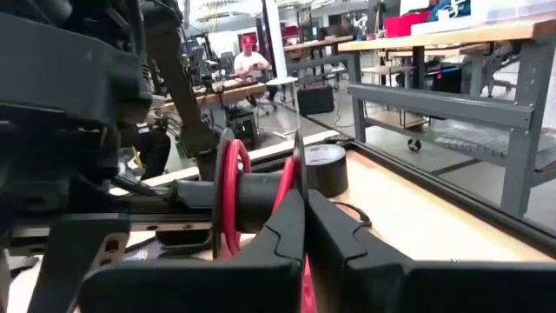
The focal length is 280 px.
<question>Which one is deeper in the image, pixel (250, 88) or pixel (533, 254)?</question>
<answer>pixel (250, 88)</answer>
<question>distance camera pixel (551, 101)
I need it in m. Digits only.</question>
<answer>1.01</answer>
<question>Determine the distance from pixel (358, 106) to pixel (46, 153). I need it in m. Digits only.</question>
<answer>2.10</answer>
